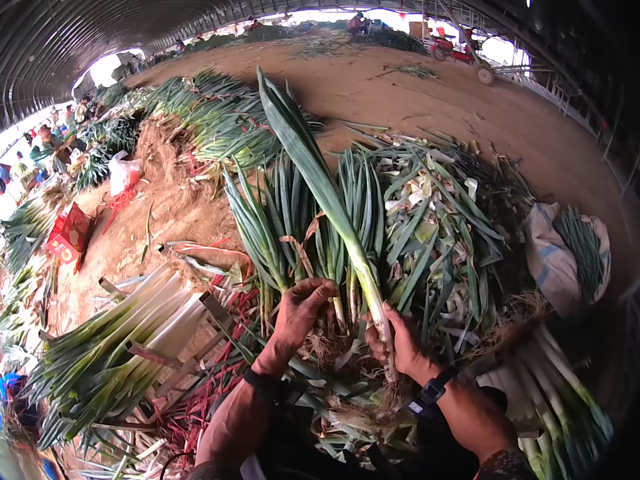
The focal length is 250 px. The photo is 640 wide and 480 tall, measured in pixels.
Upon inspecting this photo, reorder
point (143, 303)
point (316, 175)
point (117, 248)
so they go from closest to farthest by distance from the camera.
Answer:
point (316, 175) → point (143, 303) → point (117, 248)

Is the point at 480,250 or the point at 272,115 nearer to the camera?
the point at 272,115

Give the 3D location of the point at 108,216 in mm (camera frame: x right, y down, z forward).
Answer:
(-1612, -180, 1357)

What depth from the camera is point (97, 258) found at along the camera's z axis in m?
1.11

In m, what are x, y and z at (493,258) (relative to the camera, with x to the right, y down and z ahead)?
(0.659, 0.070, 0.757)

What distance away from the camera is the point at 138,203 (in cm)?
139.6

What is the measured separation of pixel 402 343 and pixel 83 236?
2.08 metres

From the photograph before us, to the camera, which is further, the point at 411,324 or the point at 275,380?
the point at 411,324

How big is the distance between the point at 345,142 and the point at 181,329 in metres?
1.49

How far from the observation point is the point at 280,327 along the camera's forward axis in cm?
35.8

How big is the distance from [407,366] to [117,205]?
6.662 feet

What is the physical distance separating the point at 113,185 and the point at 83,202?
20.95 inches

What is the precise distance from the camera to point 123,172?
1438 mm

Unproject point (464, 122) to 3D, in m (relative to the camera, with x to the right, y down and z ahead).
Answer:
(1.462, -1.140, 1.920)

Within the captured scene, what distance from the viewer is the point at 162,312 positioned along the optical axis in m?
0.60

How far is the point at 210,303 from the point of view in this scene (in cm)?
63.0

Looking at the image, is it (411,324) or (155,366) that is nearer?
(155,366)

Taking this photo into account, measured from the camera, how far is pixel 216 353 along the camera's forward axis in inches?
31.83

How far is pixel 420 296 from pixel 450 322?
17.8 centimetres

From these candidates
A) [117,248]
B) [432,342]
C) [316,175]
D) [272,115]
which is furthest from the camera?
[117,248]

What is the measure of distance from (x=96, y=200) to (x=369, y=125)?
2.48 metres

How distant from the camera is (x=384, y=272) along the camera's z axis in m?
0.86

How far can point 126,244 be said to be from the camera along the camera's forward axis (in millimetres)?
1181
